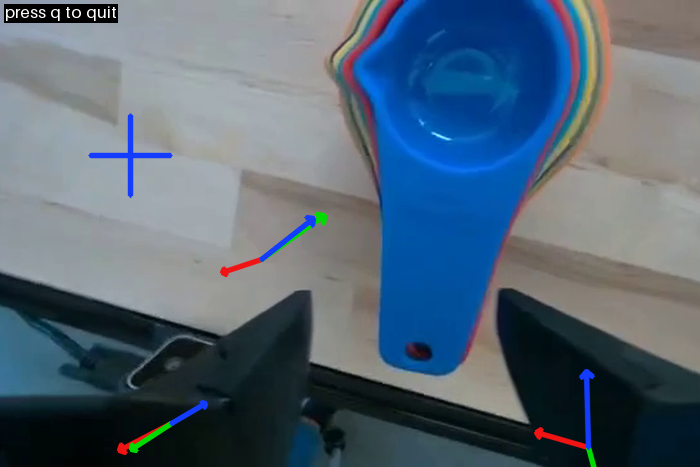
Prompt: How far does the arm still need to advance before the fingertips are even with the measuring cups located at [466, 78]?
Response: Approximately 40 mm

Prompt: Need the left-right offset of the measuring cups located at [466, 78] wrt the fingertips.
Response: 19 mm to the right

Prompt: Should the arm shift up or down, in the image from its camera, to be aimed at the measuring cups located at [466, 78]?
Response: Up

